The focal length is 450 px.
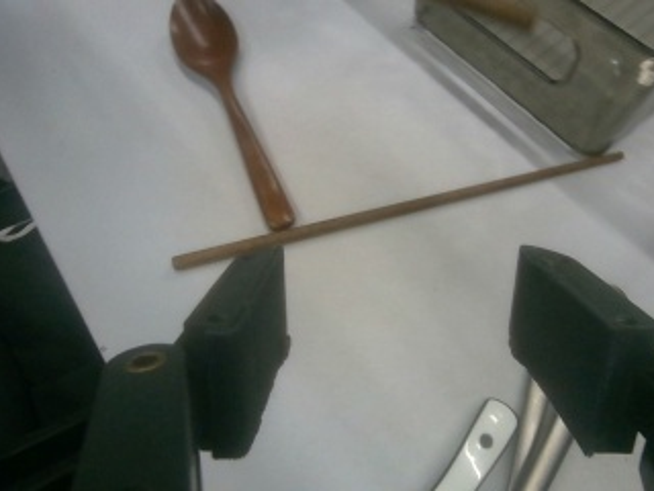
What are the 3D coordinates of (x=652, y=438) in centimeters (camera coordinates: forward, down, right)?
(6.4, 3.0, 5.0)

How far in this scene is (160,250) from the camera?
9.88 inches

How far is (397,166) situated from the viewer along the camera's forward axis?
25.0 centimetres

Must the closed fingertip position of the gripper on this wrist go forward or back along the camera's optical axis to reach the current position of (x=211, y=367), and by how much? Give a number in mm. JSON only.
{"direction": "back", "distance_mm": 41}

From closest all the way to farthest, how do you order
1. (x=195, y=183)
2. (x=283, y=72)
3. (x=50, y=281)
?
(x=195, y=183) → (x=283, y=72) → (x=50, y=281)

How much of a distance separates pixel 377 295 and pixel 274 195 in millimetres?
79

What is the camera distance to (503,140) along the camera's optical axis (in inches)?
9.74

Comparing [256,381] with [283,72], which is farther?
[283,72]

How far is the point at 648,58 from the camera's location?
168mm

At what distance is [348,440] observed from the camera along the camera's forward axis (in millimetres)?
202

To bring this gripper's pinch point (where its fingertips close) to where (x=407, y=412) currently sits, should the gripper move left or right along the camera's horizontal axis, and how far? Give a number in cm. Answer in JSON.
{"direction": "right", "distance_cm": 2.0}

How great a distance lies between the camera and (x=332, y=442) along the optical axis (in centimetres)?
20.3

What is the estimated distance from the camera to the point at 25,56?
0.321 metres

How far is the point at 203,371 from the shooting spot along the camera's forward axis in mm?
71

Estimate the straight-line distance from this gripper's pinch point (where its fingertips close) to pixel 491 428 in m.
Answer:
0.124

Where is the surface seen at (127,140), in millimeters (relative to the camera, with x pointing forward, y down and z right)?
(283, -65, -122)

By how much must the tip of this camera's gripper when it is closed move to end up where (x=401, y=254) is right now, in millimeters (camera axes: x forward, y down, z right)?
(120, -2, 22)

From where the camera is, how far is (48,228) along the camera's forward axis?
0.873ft

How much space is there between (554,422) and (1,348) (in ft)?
1.033

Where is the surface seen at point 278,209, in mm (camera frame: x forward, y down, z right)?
(244, -19, -26)

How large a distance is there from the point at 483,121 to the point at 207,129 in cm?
16.6

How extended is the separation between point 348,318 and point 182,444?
17.3cm

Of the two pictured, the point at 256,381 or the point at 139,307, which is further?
the point at 139,307

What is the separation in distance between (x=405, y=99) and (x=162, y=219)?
15.9cm

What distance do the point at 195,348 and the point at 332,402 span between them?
0.499 feet

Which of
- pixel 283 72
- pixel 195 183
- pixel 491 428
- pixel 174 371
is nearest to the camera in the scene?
pixel 174 371
